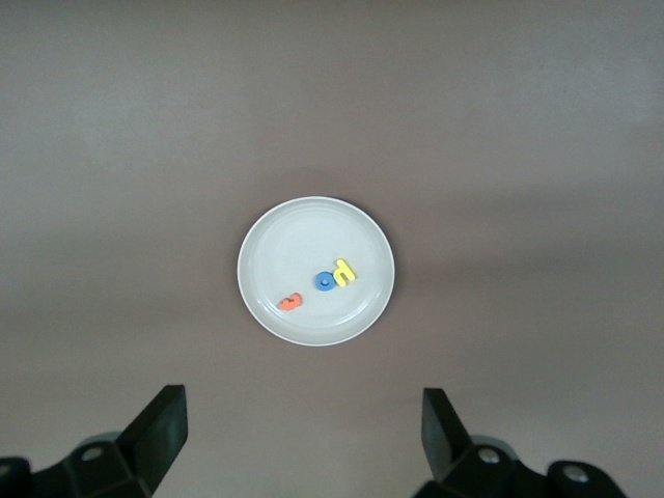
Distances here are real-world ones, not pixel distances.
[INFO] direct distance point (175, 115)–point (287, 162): 0.15 m
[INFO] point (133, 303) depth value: 0.54 m
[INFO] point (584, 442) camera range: 0.59 m
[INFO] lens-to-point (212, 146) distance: 0.49 m
